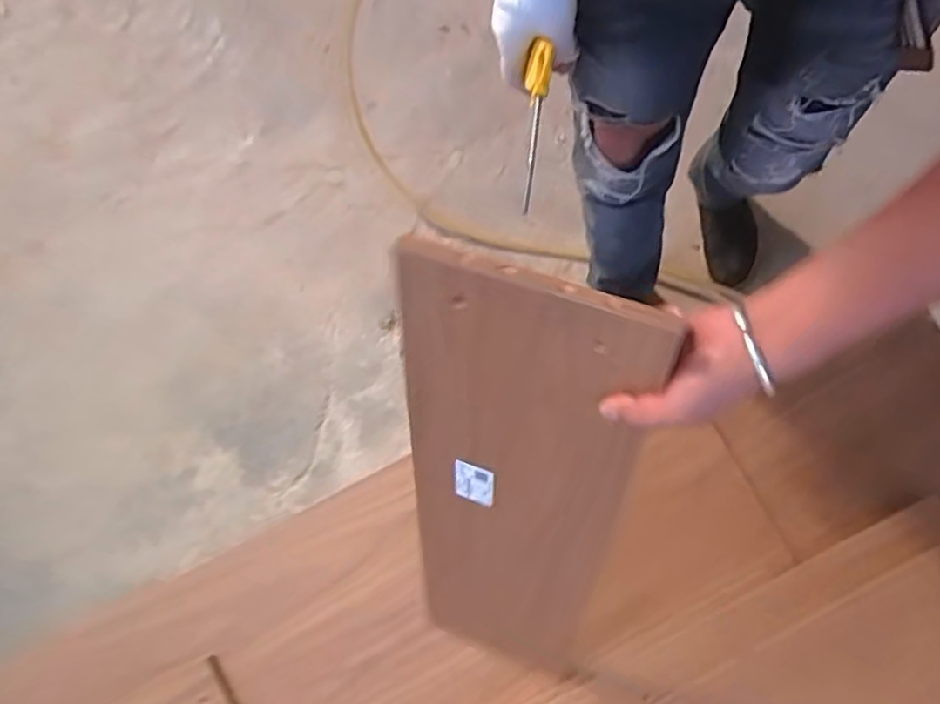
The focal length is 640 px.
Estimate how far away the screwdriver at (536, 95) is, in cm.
61.7
